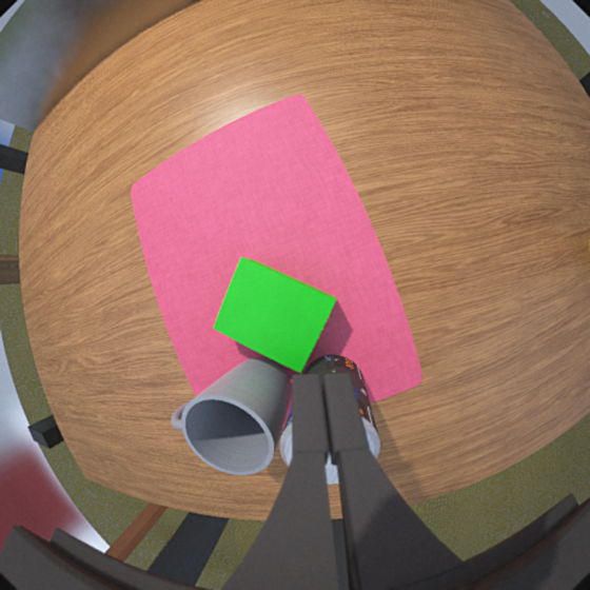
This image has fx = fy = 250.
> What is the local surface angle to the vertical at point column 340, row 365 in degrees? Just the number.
0
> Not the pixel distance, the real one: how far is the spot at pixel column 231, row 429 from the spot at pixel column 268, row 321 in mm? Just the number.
118
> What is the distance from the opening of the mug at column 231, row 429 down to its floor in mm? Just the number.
100
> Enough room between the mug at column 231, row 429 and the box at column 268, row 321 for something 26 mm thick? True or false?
false
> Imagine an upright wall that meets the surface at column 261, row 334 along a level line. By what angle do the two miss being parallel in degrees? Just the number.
90
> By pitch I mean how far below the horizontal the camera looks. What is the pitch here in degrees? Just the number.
81
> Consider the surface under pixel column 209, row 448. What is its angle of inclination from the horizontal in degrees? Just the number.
90
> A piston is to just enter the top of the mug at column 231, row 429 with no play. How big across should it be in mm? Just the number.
71
